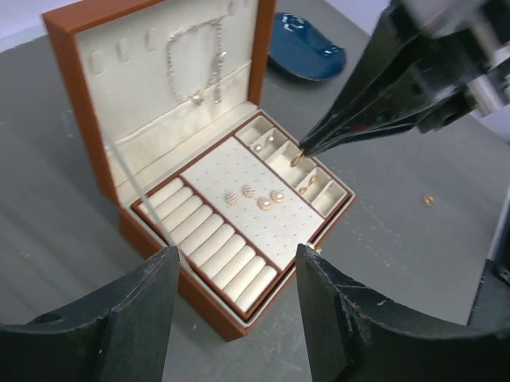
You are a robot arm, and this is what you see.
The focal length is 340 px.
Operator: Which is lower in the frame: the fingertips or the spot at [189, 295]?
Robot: The spot at [189, 295] is lower in the frame.
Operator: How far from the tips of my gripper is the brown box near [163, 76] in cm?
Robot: About 22.0 cm from the brown box near [163, 76].
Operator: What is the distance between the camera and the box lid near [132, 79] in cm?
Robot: About 28.0 cm from the camera.
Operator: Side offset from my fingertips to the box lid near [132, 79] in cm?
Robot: Approximately 8.5 cm to the left.
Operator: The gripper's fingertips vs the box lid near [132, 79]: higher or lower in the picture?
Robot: The gripper's fingertips are lower in the picture.
